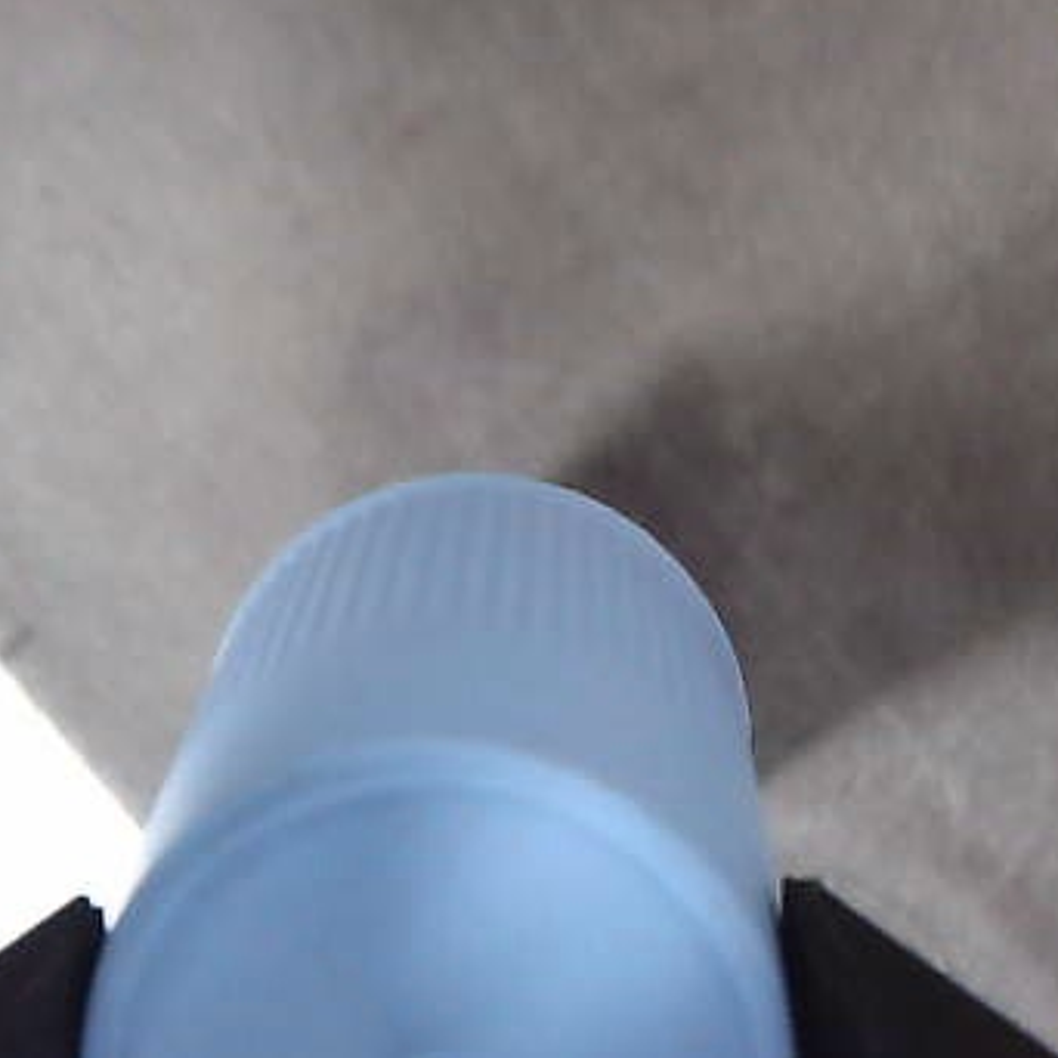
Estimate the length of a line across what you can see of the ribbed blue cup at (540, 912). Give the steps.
Real size ≈ 5.1 cm
Opposite edges: (128, 912), (771, 912)
Apparent size = 771 - 128 = 643 px
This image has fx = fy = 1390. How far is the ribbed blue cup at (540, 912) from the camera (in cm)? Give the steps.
Depth = focal length · real size / apparent size = 1390 · 5.1 / 643 = 11.0 cm
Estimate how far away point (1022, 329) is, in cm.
27.9
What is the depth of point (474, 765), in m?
0.105
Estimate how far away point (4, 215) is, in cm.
30.2
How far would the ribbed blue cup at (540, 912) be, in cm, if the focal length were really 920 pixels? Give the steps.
Depth = focal length · real size / apparent size = 920 · 5.1 / 643 = 7.3 cm
